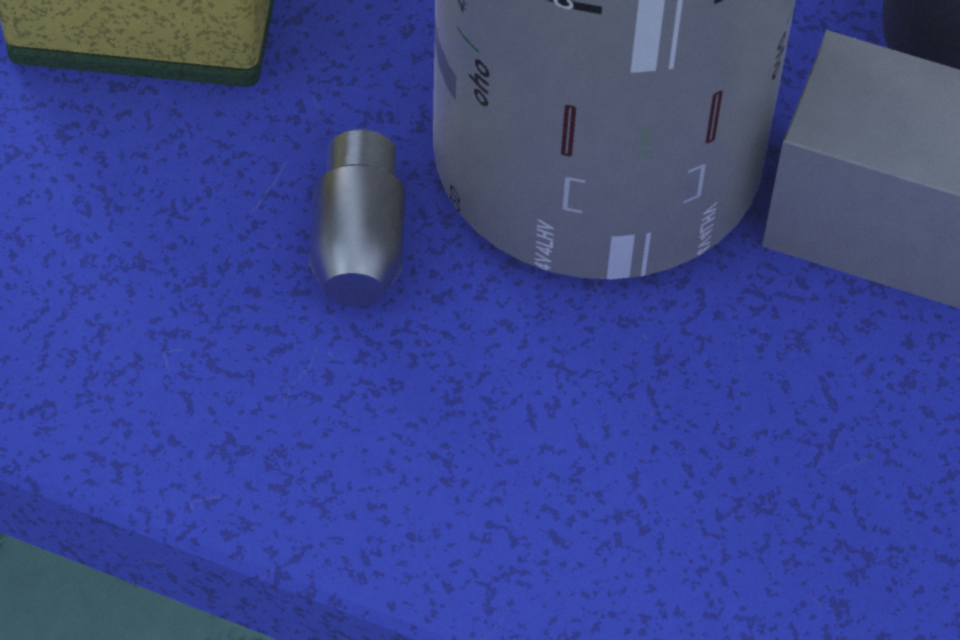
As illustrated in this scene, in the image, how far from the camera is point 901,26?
627mm

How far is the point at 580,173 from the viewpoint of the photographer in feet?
1.859

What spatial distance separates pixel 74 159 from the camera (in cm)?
62.0

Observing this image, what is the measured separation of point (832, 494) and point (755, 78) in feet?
0.299

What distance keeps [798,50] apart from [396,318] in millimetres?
122

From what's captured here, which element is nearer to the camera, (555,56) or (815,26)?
(555,56)

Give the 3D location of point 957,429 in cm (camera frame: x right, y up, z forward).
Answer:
(10.4, -2.4, 58.7)

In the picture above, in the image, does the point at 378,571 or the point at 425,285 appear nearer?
the point at 378,571

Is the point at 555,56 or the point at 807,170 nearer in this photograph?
the point at 555,56

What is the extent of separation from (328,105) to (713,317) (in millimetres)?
105

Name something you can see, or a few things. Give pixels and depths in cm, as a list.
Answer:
- plug [358,219]: 58.8 cm

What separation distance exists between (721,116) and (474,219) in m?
0.069

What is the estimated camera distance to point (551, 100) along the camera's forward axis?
549 millimetres

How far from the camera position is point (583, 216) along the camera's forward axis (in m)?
0.579

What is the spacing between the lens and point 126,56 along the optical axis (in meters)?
0.627

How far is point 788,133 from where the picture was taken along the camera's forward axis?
0.579m

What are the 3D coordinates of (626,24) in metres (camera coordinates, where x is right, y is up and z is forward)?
(0.028, 0.057, 0.524)

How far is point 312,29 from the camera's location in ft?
2.109
